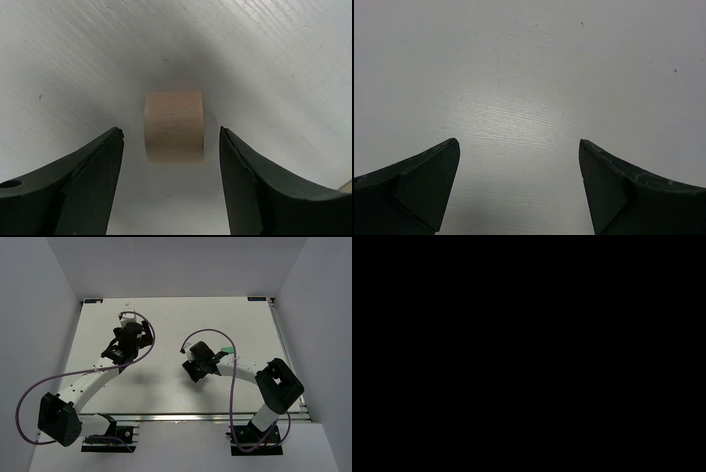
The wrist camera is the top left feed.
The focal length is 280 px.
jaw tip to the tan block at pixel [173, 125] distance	0.7 inches.
